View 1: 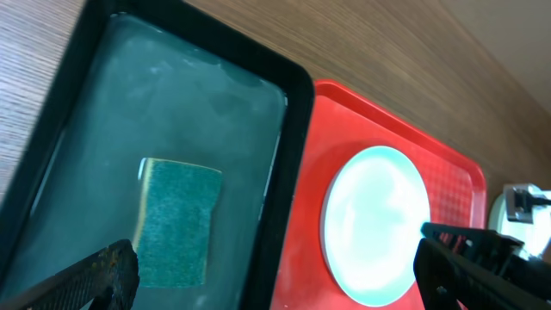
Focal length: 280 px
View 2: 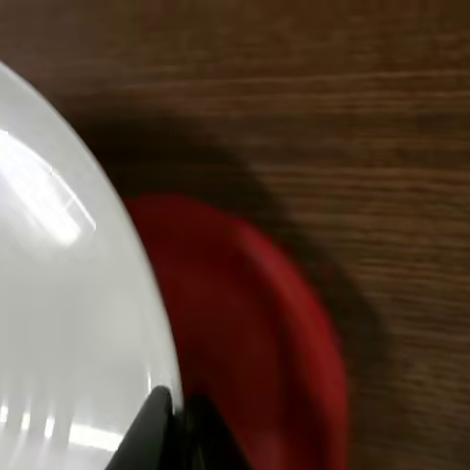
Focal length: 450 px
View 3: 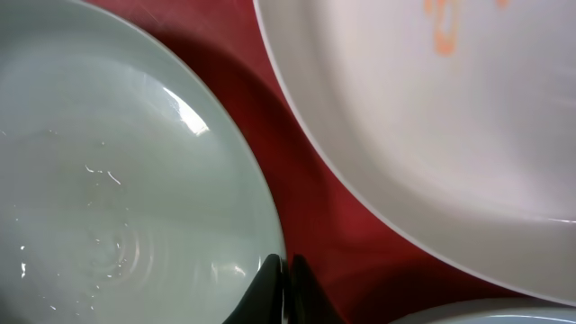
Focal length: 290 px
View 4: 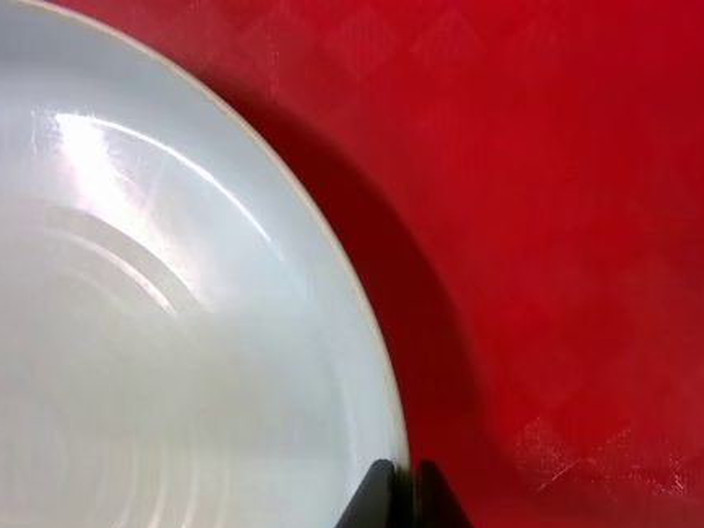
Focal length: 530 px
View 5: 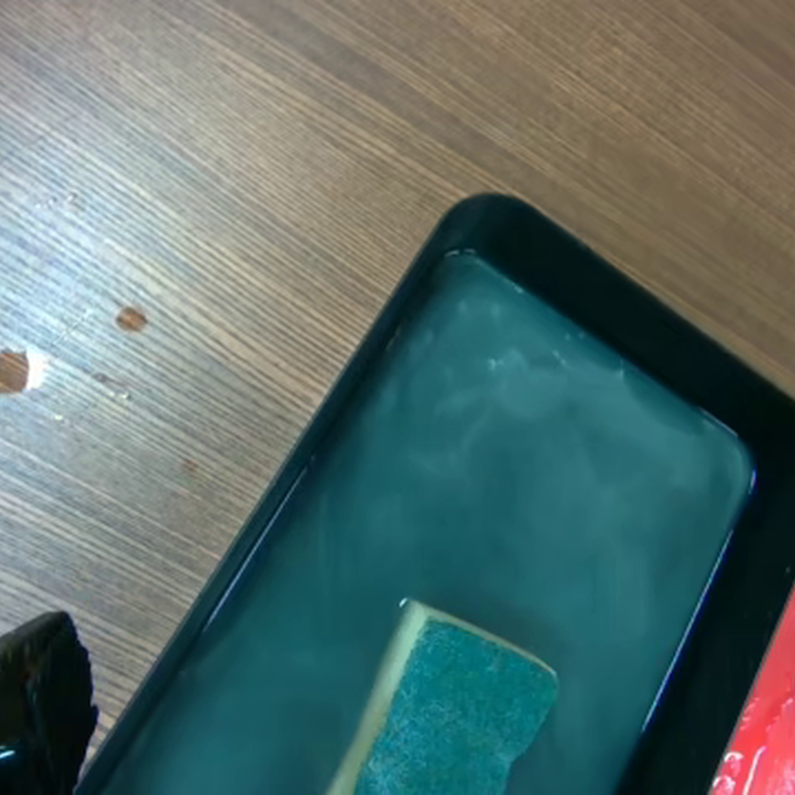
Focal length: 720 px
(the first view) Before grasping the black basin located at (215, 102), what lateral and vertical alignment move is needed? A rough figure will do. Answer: Left: 5 centimeters, up: 0 centimeters
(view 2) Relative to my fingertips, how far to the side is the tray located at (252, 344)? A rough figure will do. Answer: Right: 2 centimeters
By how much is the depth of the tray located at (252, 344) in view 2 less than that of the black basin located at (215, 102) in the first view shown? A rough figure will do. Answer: 14 centimeters
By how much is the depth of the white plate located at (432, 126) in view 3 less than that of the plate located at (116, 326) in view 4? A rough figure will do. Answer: 2 centimeters
